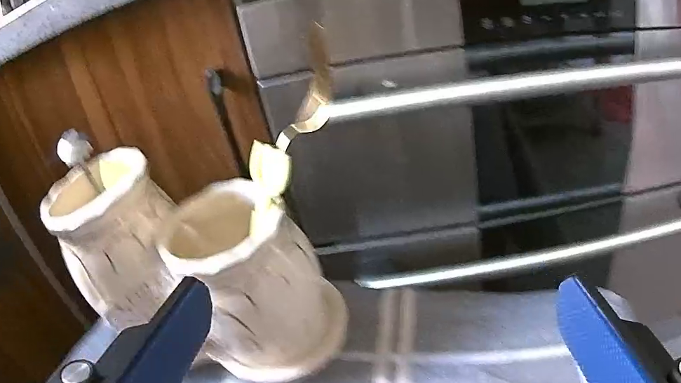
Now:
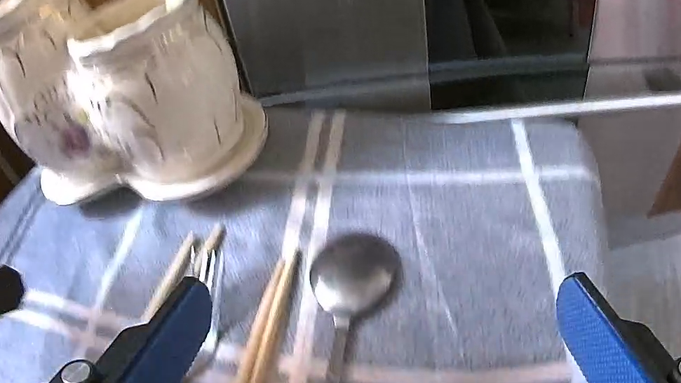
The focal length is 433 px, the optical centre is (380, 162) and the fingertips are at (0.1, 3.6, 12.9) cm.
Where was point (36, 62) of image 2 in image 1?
[127, 262]
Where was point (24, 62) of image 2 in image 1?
[114, 261]
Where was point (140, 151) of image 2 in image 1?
[238, 347]
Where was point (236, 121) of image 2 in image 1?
[320, 311]
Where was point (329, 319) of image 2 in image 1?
out of view
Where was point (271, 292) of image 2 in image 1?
out of view
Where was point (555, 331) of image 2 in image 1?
out of view
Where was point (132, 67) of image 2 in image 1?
[232, 286]
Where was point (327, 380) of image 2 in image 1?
out of view
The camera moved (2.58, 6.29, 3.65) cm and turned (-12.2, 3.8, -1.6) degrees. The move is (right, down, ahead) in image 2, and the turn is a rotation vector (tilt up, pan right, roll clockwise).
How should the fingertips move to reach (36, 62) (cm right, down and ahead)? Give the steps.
In image 1: (127, 262)
Lens distortion: too large to triangulate
Depth: about 17.8 cm
Right of the camera: about -19.0 cm
Down from the camera: about -5.5 cm
Offset = (right, down, depth) - fingertips = (-19.0, -5.5, 17.8) - (0.1, 3.6, 12.9) = (-19.1, -9.1, 4.9) cm
If I closed now, would that point be between the fingertips? no
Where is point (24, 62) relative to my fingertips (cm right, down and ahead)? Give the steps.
In image 1: (114, 261)
Lens distortion: too large to triangulate
Depth: about 17.3 cm
Right of the camera: about -19.6 cm
Down from the camera: about -5.5 cm
Offset = (right, down, depth) - fingertips = (-19.6, -5.5, 17.3) - (0.1, 3.6, 12.9) = (-19.7, -9.1, 4.4) cm
If I closed now, would that point be between the fingertips? no
